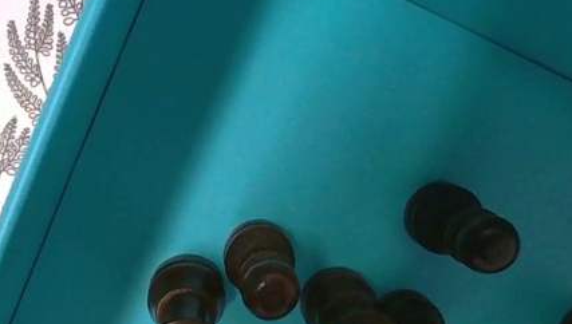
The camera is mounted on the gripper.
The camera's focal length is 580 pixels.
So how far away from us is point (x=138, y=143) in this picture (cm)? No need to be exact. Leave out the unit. 12
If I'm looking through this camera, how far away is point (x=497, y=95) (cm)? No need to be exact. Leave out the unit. 14
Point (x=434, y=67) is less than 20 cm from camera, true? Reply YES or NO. YES
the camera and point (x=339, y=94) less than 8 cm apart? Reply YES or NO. NO
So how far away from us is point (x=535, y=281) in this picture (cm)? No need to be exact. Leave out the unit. 14
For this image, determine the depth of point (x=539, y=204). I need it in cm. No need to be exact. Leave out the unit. 14
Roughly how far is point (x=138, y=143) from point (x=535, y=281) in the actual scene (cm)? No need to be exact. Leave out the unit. 10
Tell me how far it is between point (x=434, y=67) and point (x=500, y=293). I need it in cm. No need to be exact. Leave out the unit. 6
